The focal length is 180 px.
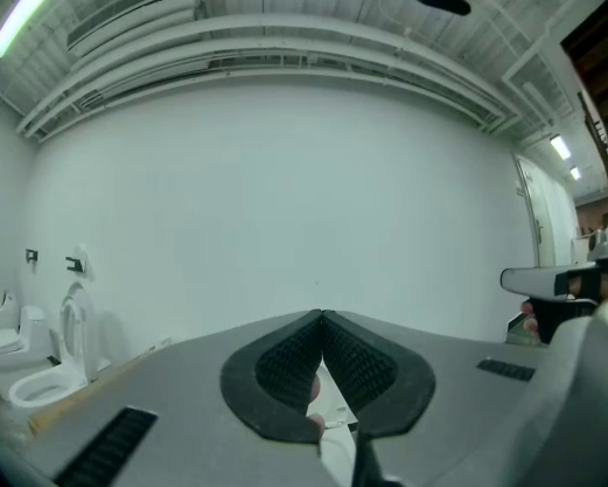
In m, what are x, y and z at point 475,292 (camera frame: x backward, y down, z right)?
(-0.996, 0.410, 1.301)

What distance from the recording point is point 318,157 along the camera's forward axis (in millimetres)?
1038

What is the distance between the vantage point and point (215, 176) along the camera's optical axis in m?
0.966

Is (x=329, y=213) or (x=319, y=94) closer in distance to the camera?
(x=329, y=213)

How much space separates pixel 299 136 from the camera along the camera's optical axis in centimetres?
105.2

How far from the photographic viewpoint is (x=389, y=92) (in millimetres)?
1227

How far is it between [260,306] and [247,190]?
25.23 inches

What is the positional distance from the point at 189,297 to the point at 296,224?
710 millimetres

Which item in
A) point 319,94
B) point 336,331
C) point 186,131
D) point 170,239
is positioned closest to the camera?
point 336,331

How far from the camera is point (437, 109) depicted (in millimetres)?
1275

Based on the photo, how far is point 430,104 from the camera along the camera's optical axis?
1.273 meters

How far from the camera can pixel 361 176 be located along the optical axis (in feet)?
3.422

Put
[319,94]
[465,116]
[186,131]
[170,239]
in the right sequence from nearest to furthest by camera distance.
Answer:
[170,239] < [186,131] < [319,94] < [465,116]

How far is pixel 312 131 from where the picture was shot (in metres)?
1.068

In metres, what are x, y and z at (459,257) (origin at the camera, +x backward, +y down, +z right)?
(-1.021, 0.125, 1.123)

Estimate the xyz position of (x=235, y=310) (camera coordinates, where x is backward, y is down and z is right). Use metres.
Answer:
(-0.873, 0.349, -0.358)

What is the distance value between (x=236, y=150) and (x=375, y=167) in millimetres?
925

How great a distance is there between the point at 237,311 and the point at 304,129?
1.203 metres

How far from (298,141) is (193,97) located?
1.028 m

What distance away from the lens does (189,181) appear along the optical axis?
3.115 ft

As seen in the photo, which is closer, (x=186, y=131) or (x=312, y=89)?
(x=186, y=131)

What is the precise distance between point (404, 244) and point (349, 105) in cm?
115.7

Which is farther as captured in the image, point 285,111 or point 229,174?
point 285,111
